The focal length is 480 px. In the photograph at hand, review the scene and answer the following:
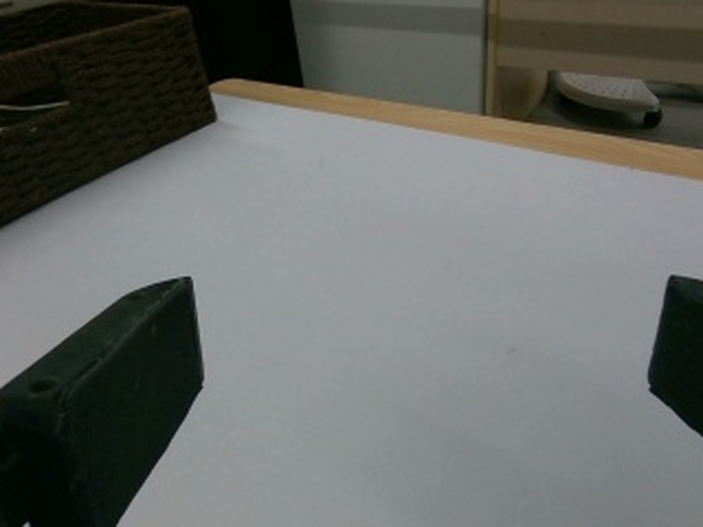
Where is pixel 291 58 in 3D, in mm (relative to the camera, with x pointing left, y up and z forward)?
(193, 667, 1560)

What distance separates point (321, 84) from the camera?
73.15 inches

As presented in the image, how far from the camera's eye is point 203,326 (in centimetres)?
29.9

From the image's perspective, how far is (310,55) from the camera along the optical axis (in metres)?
1.810

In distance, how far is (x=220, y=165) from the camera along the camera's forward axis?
0.468m

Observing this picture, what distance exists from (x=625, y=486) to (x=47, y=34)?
761 mm

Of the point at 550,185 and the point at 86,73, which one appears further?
the point at 86,73

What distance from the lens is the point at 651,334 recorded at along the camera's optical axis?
242mm

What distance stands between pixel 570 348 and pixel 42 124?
449mm

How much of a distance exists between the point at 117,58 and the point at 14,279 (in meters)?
0.224

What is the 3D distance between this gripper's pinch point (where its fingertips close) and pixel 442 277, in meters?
0.195

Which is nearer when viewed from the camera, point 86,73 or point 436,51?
point 86,73

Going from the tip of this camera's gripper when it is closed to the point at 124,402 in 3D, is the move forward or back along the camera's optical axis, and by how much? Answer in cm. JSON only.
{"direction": "back", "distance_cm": 4.2}

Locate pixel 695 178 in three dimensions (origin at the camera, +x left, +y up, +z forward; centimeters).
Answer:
(-28.6, 7.0, 37.7)

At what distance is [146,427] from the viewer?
7.5 cm

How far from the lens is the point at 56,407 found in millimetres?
58

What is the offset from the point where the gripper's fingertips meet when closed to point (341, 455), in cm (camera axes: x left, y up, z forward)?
(2.0, -8.2, 10.7)

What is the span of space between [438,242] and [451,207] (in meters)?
0.045

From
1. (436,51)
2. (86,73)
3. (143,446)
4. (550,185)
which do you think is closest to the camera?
(143,446)

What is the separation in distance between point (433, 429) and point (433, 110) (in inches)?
16.58

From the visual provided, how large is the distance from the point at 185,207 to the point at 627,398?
35.3cm

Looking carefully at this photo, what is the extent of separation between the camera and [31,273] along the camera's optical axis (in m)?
0.367

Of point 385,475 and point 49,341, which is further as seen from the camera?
point 49,341

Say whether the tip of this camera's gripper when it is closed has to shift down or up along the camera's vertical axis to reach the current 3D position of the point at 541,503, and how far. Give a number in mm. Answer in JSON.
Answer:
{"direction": "down", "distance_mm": 91}

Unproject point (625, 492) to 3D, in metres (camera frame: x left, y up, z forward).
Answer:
(-0.111, -0.093, 0.186)

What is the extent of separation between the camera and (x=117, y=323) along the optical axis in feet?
0.243

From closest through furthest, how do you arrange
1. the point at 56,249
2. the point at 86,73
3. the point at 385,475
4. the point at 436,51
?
the point at 385,475 → the point at 56,249 → the point at 86,73 → the point at 436,51
